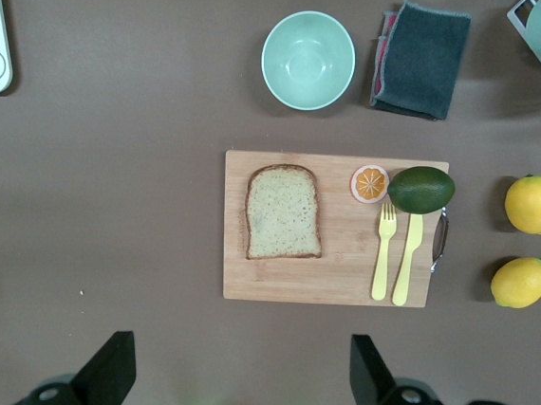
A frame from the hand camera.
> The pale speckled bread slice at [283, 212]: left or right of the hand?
right
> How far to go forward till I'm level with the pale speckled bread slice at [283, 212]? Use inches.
15.7
